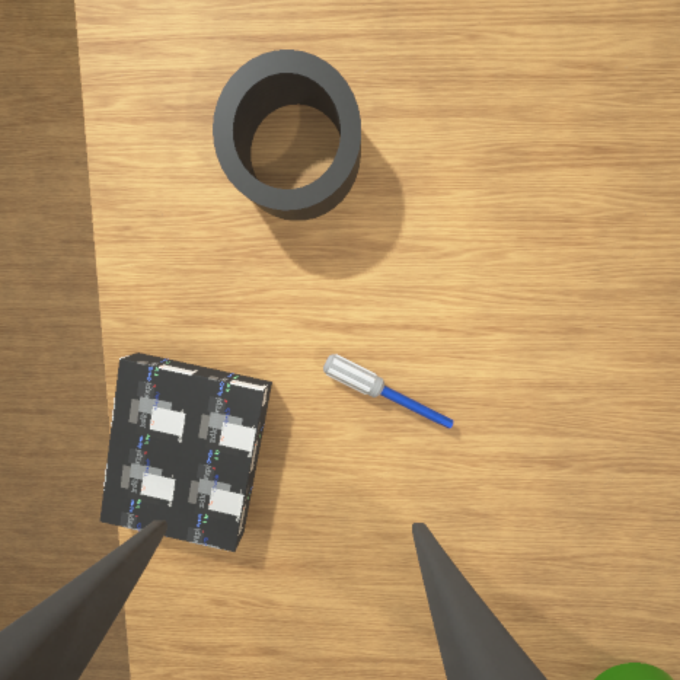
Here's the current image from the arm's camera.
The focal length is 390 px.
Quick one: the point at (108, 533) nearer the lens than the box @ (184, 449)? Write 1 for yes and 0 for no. 0
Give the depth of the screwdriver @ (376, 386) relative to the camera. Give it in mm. 328 mm.
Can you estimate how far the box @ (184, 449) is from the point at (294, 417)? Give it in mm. 97 mm.
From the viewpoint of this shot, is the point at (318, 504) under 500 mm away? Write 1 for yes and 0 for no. 1
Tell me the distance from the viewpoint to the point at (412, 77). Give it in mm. 311 mm.
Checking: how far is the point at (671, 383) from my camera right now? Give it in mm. 335 mm.
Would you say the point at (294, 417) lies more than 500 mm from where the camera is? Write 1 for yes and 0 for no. 0
